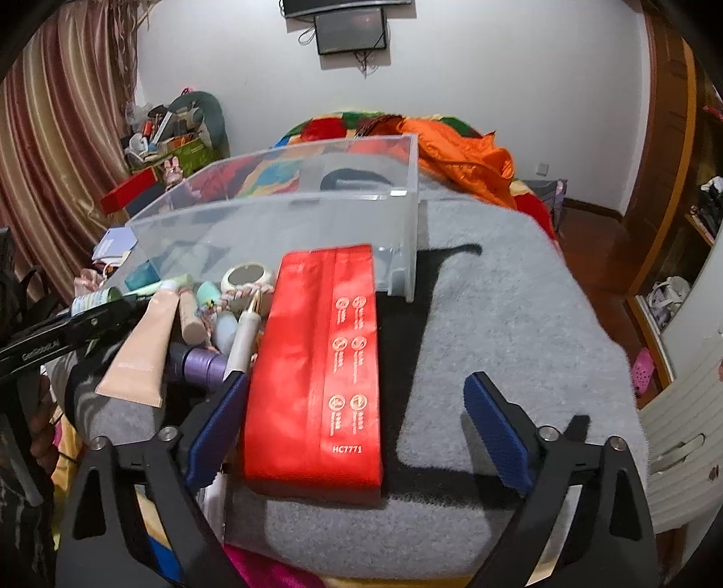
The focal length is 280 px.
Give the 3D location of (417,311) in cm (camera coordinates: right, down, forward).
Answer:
(4.0, 0.7, 17.6)

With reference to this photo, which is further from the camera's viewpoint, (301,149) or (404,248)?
(301,149)

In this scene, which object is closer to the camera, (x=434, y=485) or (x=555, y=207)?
(x=434, y=485)

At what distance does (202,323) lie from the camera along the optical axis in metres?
0.148

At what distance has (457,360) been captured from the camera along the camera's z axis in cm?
14.7

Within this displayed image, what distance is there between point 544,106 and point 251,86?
6.228 feet

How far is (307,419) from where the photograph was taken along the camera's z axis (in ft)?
0.328

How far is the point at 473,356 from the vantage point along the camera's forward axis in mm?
147

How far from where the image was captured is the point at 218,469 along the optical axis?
0.071 m

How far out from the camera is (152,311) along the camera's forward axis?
163mm

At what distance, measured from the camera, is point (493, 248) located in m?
0.208

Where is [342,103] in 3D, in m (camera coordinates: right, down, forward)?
(-0.082, -1.224, 1.423)

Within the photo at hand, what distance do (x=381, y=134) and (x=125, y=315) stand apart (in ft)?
1.953

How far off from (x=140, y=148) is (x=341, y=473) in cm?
228.9

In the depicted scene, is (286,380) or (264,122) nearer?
(286,380)

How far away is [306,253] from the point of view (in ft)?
0.525

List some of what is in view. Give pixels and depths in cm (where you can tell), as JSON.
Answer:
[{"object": "grey-and-black fleece blanket", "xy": [510, 316], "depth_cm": 16.3}, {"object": "small dark wall-mounted screen", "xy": [351, 31]}]

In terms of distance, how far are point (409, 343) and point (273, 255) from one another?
108mm
